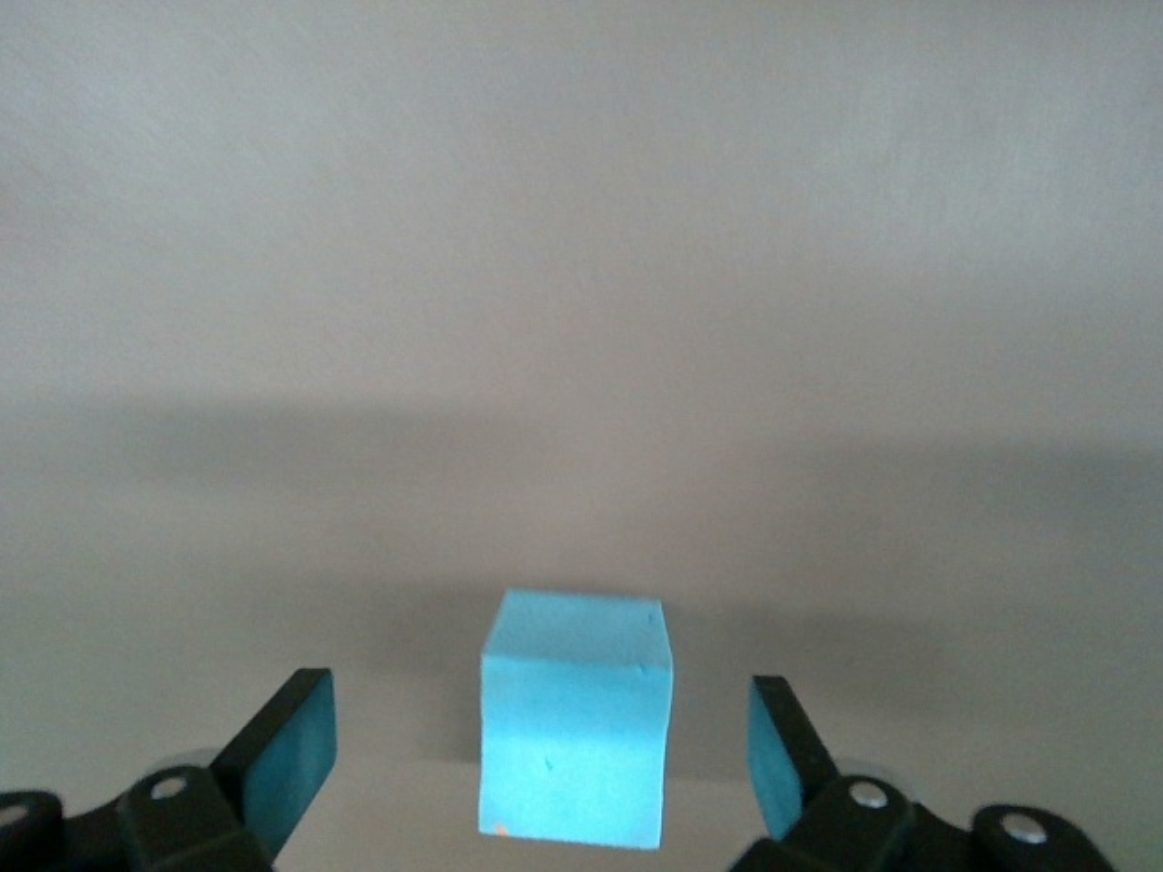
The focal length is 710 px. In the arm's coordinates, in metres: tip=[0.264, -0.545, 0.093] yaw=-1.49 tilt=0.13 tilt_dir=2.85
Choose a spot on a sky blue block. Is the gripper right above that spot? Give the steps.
Sky blue block: pixel (575, 716)
Spot straight below the gripper: (571, 558)
Error right in the image ≈ 0.005 m
Error up in the image ≈ -0.027 m
Image right, in the arm's axes = (cos(yaw), sin(yaw)) = (cos(-1.49), sin(-1.49)) = (0.081, -0.997)
Image up, in the arm's axes = (-sin(yaw), cos(yaw)) = (0.997, 0.081)
Move = error right · image right + error up · image up = 0.005 · (0.081, -0.997) + (-0.027) · (0.997, 0.081) = (-0.027, -0.007) m
Goal = tip + move = (0.264, -0.545) + (-0.027, -0.007) = (0.237, -0.552) m
Length of the move = √((-0.027)² + (-0.007)²) = 0.028 m
Lined up (within 0.02 m)? 0.028 ≥ 0.02, so no
